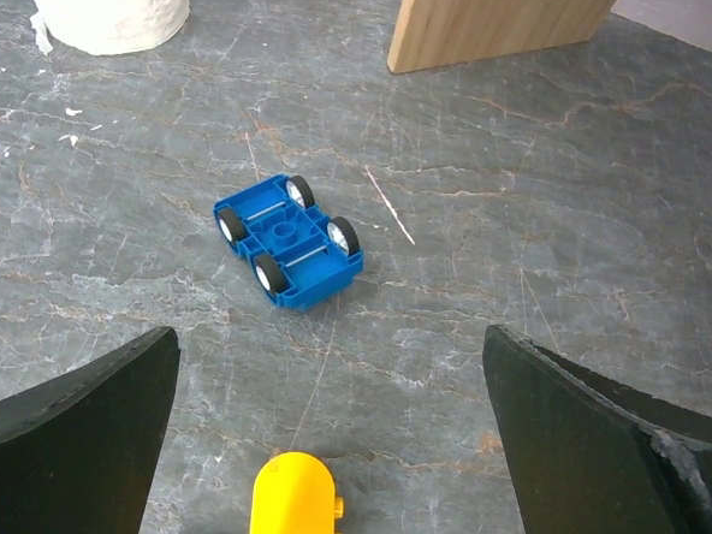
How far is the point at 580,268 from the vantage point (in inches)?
14.29

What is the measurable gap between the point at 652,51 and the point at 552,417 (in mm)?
504

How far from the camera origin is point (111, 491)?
0.333 ft

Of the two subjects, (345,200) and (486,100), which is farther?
(486,100)

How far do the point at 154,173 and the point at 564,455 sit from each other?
0.316 m

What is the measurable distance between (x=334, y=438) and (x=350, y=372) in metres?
0.039

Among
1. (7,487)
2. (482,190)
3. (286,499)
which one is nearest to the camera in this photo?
(7,487)

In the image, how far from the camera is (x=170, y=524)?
0.829ft

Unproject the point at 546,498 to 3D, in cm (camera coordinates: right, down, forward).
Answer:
(3.9, 4.8, 10.7)

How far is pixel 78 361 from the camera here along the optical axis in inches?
11.06

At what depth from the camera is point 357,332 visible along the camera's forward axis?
1.034 ft

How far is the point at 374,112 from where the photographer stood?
0.399m

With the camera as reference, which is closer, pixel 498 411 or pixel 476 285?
pixel 498 411

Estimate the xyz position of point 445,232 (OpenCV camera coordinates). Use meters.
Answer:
(0.061, -0.023, 0.359)

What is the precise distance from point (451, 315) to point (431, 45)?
0.216 meters

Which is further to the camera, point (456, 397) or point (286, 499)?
point (456, 397)

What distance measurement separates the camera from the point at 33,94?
14.09 inches

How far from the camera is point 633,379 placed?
0.330 meters

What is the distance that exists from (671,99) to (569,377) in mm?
459

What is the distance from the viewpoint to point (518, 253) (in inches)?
14.19

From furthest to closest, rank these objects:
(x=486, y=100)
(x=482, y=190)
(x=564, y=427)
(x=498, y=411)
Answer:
(x=486, y=100) > (x=482, y=190) > (x=498, y=411) > (x=564, y=427)

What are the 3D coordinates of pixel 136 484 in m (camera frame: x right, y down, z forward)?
(-0.050, 0.049, 0.115)

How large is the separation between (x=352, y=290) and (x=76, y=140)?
215mm
